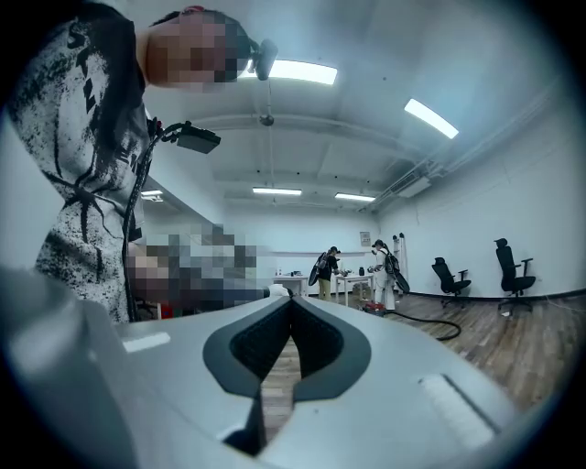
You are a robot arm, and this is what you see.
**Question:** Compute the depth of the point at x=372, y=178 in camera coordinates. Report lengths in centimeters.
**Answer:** 338.7 centimeters

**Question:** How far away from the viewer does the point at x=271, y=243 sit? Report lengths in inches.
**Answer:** 172.2 inches

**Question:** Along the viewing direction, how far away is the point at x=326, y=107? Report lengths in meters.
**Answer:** 1.850 meters

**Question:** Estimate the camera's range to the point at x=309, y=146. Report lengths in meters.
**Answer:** 2.596 meters

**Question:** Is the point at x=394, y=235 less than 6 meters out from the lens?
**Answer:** yes

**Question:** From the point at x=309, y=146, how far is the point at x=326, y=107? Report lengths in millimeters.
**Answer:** 850 millimeters

